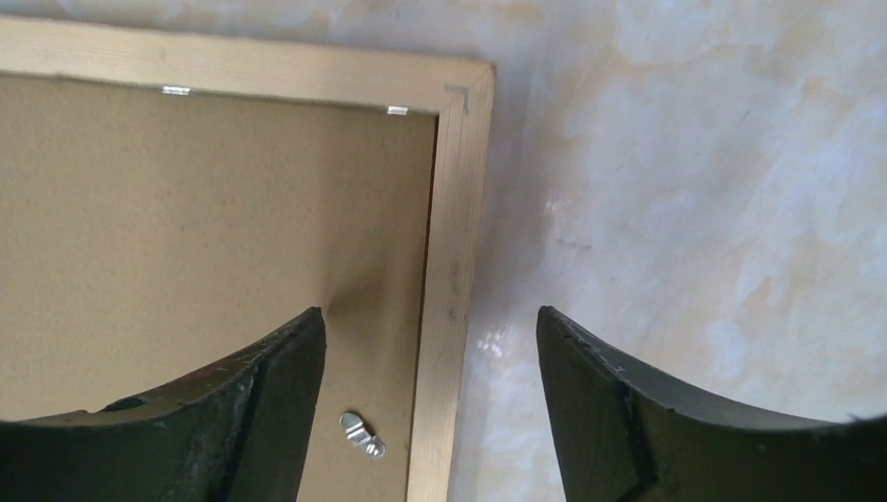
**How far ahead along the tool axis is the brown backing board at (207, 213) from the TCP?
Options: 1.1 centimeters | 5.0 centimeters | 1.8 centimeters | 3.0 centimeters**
3.0 centimeters

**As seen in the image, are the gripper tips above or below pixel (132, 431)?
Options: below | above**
above

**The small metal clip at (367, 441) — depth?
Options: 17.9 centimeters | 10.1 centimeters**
17.9 centimeters

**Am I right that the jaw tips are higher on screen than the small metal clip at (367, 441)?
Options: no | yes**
yes

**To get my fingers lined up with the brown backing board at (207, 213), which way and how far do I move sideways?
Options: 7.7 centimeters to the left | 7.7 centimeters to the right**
7.7 centimeters to the left

